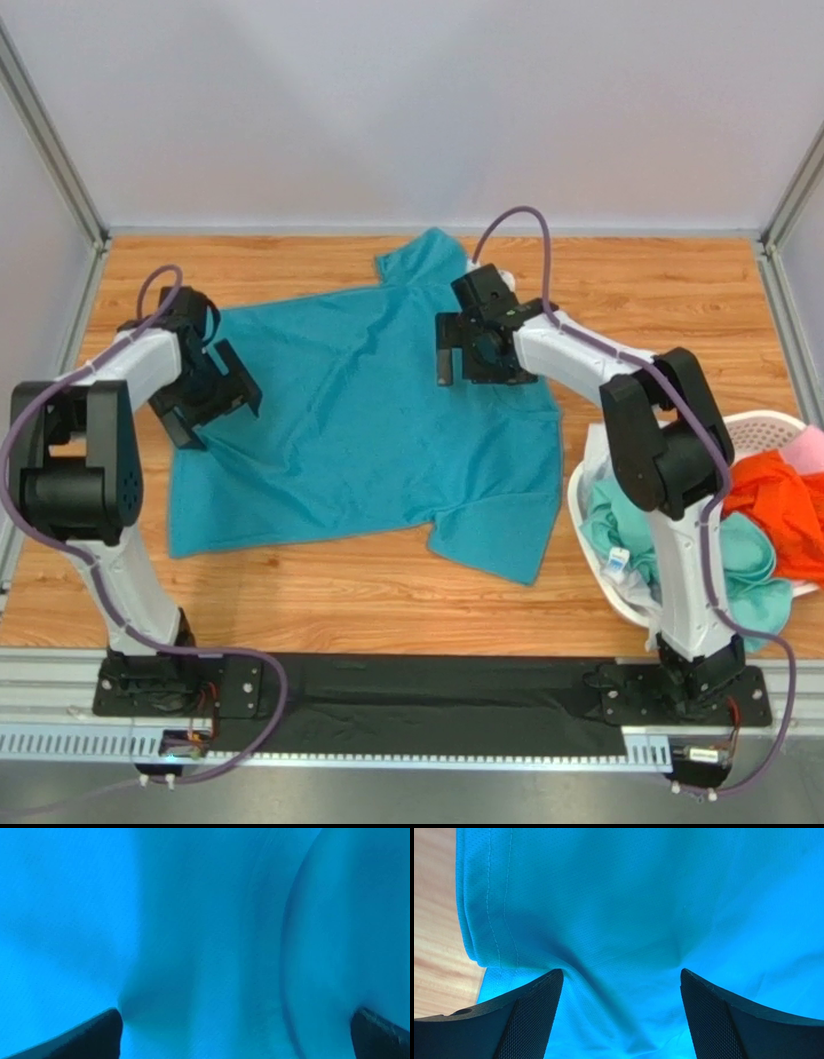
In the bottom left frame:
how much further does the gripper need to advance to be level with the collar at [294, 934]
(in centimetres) Approximately 1.8 centimetres.
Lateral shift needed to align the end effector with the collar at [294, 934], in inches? Right by 0.8 inches.
